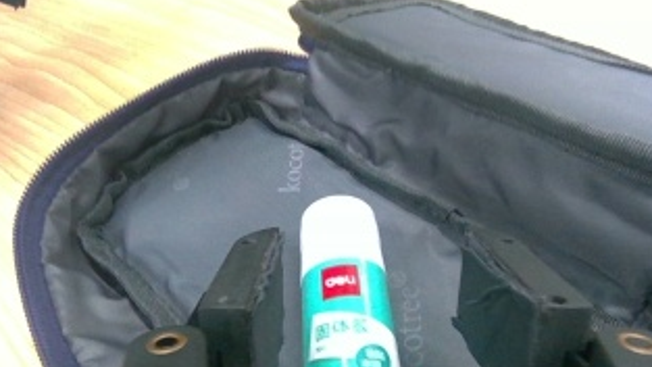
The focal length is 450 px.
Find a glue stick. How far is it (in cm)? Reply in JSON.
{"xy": [353, 353], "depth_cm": 9.1}
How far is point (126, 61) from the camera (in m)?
0.272
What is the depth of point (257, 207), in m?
0.175
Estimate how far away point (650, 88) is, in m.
0.163
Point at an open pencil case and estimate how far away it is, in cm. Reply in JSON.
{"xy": [542, 157], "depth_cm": 13.7}
